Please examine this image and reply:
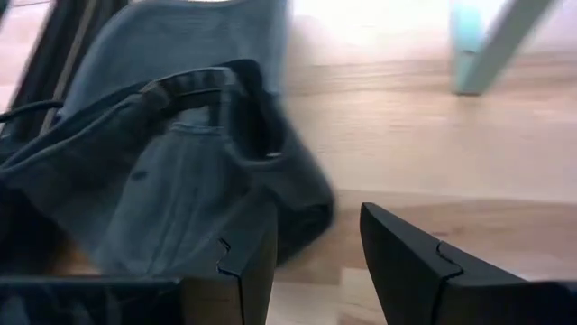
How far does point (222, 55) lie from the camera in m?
0.221

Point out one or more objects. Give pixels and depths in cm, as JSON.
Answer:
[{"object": "dark blue-grey hat", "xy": [163, 181], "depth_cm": 19.1}]

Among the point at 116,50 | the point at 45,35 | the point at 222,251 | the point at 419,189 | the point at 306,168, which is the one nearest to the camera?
the point at 222,251

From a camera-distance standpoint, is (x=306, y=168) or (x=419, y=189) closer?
(x=306, y=168)

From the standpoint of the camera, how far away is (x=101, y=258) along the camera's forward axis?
182 millimetres

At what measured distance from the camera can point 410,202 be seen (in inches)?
6.55

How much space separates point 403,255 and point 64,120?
0.743 feet

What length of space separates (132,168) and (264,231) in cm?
16.3

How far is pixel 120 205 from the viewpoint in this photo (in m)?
0.193

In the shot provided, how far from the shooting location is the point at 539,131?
0.160 meters

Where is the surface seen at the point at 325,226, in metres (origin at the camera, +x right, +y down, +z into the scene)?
(0.020, 0.034, 0.162)

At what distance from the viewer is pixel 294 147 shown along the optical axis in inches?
5.66

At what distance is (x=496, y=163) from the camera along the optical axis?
0.161m

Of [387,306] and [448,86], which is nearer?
[387,306]

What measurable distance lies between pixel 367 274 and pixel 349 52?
0.146 meters

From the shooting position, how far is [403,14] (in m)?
0.203

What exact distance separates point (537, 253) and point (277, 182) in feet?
0.442

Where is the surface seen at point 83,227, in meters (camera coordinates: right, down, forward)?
(-0.139, 0.042, 0.194)
